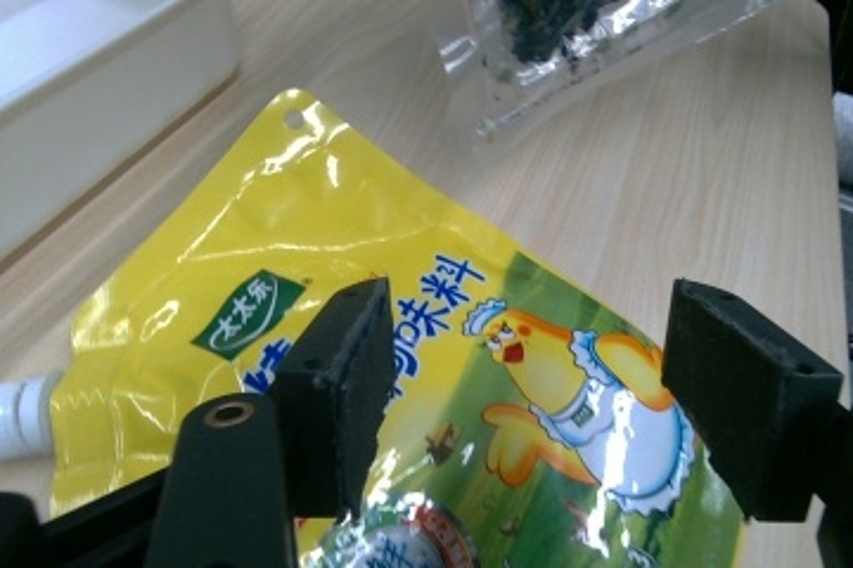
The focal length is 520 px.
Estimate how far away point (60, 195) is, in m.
0.172
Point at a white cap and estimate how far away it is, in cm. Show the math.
Location: (15, 401)
Opposite edges: (22, 382), (22, 455)
Size in pixels = 455 - 382 = 73 px
Physical size: about 1.9 cm
Distance from the camera = focal length * physical size / size in pixels = 520 * 1.9 / 73 = 13.5 cm
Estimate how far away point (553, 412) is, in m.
0.147
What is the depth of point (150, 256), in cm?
16.4
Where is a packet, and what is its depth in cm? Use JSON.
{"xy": [539, 469], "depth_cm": 13.8}
